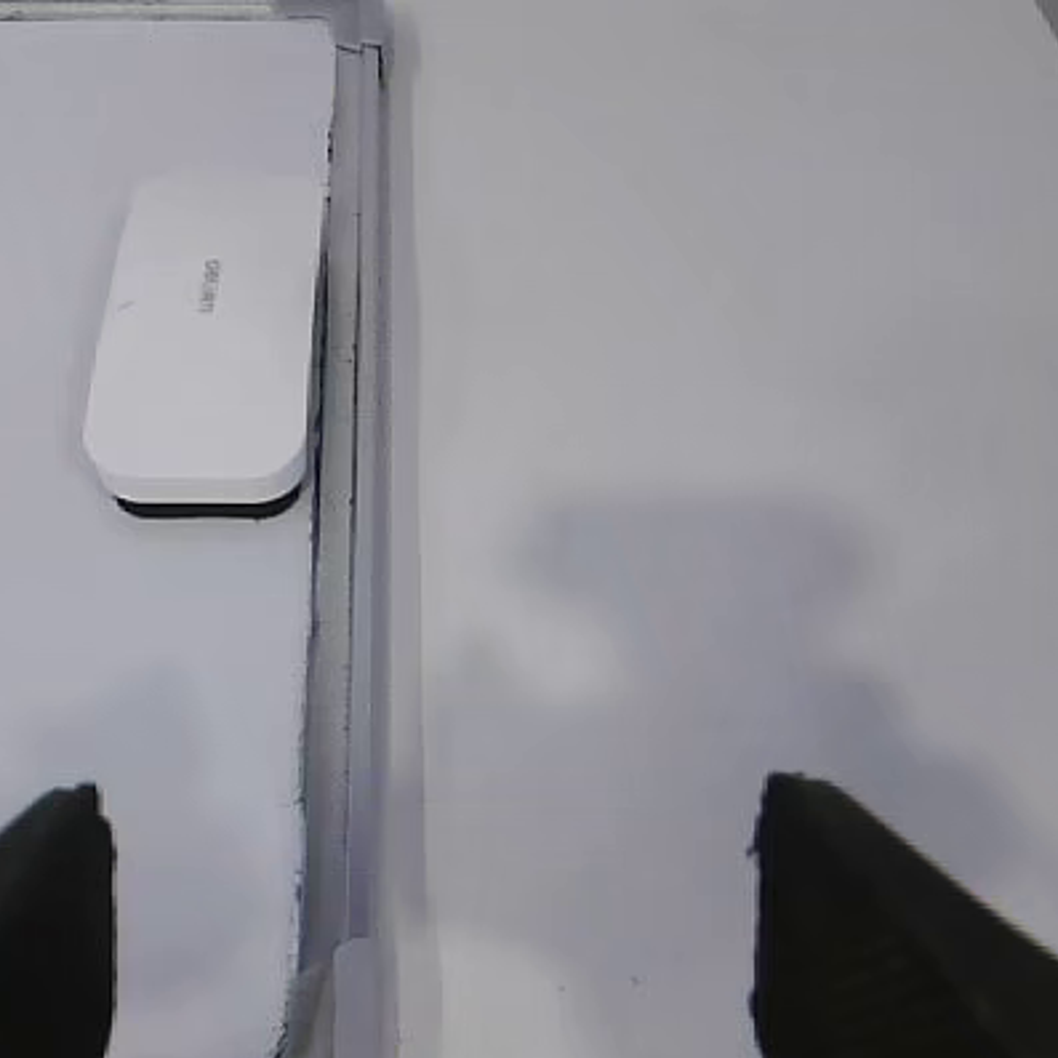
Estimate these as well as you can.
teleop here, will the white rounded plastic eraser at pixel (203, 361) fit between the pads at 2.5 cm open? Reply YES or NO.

NO

